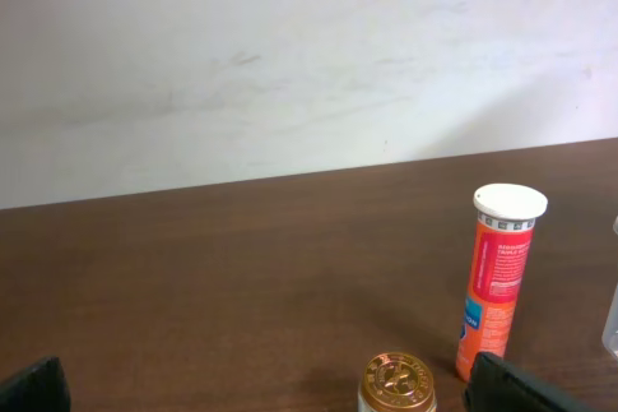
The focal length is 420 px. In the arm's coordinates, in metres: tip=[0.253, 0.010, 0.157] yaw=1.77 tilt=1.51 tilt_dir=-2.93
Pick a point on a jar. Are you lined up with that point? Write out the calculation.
Jar: at (398, 402)
Going straight down, the gripper lands: below the picture
Gap right in the picture ≈ 0.053 m
Gap up in the picture ≈ 0.077 m
Picture right, in the arm's axes = (cos(yaw), sin(yaw)) = (cos(1.77), sin(1.77)) = (-0.198, 0.980)
Picture up, in the arm's axes = (-sin(yaw), cos(yaw)) = (-0.980, -0.198)
Move = gap right × picture right + gap up × picture up = 0.053 × (-0.198, 0.980) + 0.077 × (-0.980, -0.198) = (-0.086, 0.037) m
Target = tip + move = (0.253, 0.010) + (-0.086, 0.037) = (0.167, 0.047) m
Length of the move = √((-0.086)² + 0.037²) = 0.094 m
Lined up (within 0.02 m)? 0.094 ≥ 0.02, so no
